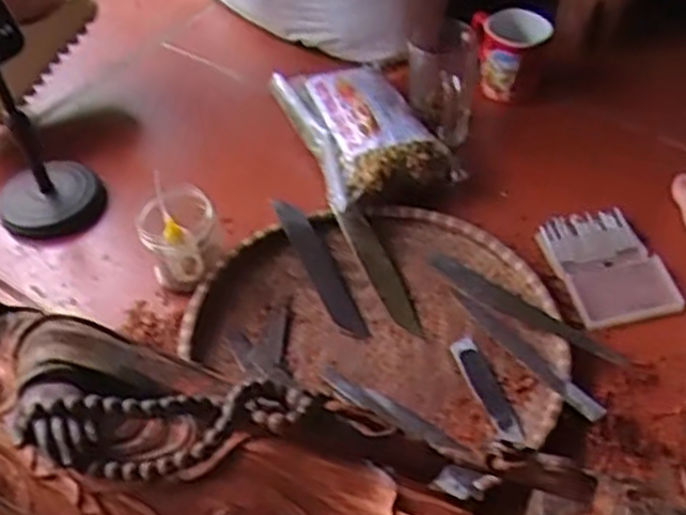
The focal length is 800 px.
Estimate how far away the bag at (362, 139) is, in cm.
90.2
